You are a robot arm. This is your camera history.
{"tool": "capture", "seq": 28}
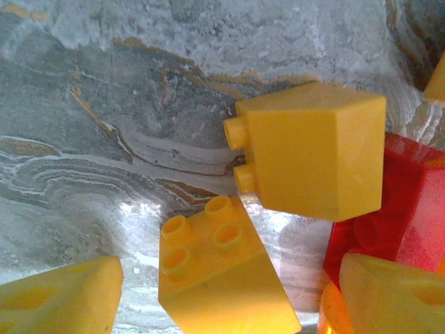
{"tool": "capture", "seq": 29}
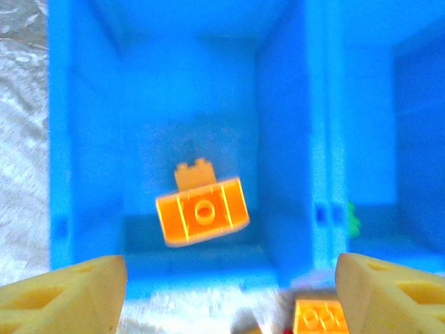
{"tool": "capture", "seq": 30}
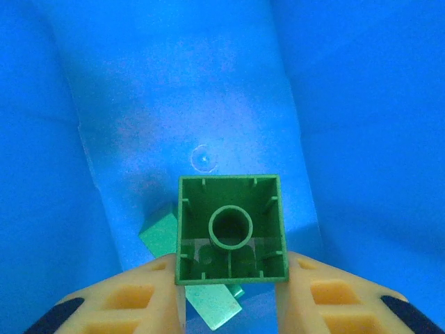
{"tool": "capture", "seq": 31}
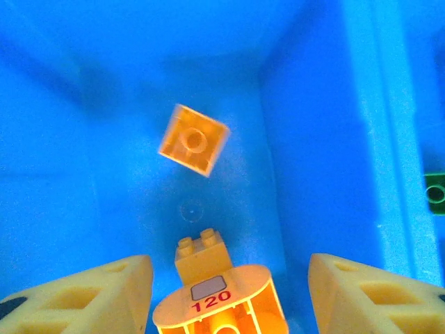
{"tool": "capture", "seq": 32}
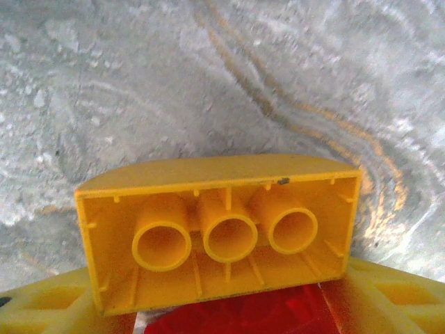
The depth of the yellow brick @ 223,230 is seven centimetres.
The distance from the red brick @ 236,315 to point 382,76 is nine centimetres.
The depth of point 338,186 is seven centimetres.
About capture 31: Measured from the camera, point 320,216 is fourteen centimetres away.
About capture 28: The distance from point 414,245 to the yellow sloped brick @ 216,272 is six centimetres.
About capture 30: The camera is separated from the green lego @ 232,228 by eleven centimetres.
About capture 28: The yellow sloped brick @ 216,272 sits seven centimetres from the camera.
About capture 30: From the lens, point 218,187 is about nine centimetres away.
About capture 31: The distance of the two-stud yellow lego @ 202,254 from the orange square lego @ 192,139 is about seven centimetres.
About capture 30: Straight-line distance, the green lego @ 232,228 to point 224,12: thirteen centimetres.
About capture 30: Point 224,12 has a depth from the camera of seventeen centimetres.
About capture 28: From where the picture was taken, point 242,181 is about eight centimetres away.
